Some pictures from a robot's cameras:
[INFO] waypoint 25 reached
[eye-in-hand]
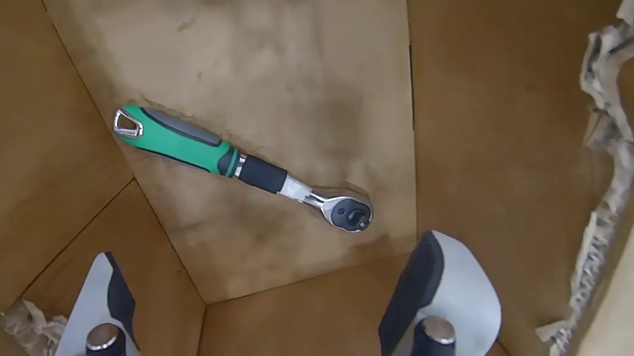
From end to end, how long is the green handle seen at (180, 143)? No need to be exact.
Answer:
roughly 9 centimeters
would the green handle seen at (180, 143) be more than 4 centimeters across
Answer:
no
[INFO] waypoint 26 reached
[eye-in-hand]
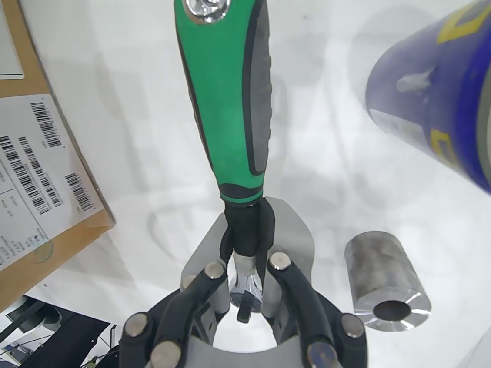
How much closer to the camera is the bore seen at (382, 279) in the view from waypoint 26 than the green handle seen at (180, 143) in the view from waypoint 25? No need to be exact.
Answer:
10 centimeters
